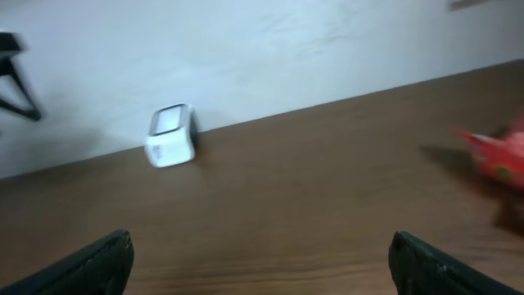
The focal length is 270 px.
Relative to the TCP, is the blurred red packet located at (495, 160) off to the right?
yes

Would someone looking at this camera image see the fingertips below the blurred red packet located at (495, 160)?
yes

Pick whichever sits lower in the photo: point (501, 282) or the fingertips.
point (501, 282)

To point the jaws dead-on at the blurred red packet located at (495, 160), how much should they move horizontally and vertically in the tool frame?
right by 25 centimeters, down by 6 centimeters

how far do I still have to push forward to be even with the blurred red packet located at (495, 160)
about 17 centimeters

